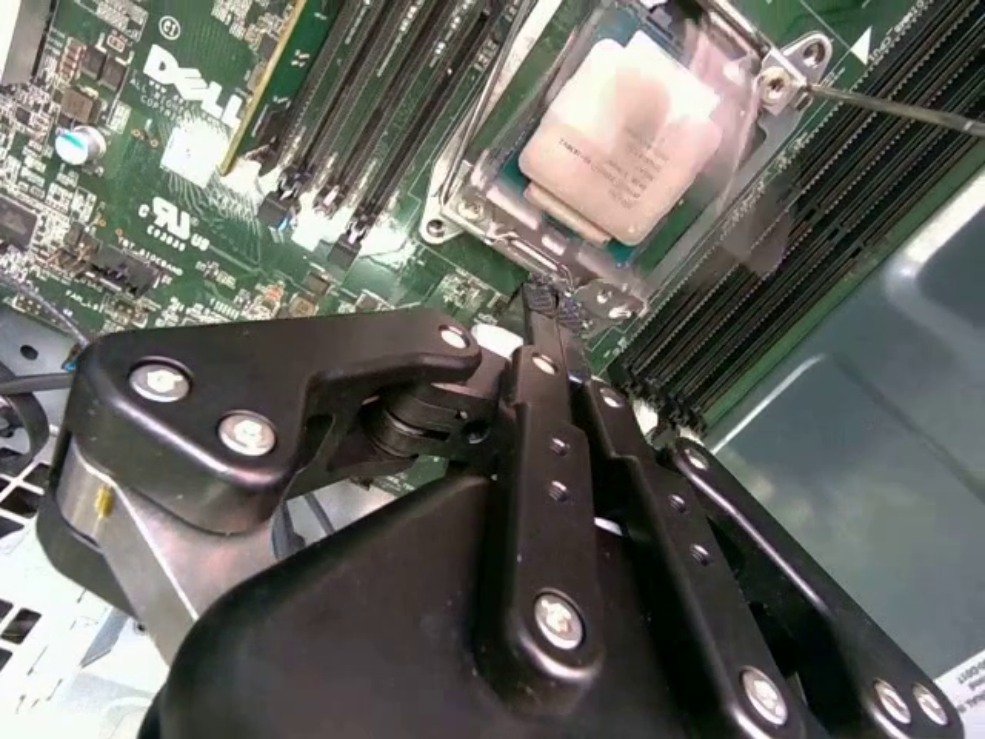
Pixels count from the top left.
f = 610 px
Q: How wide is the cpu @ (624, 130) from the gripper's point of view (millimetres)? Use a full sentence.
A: The width across the cpu @ (624, 130) works out to 43 mm.
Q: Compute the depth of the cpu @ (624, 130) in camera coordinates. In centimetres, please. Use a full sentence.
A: The z-distance from the camera to the cpu @ (624, 130) is 15.7 cm.
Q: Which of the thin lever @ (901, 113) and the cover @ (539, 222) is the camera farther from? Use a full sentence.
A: Given the thin lever @ (901, 113) and the cover @ (539, 222), the farther one from the lens is the cover.
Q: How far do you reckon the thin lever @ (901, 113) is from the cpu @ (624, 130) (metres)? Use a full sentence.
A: distance from the thin lever @ (901, 113) to the cpu @ (624, 130) is roughly 0.061 m
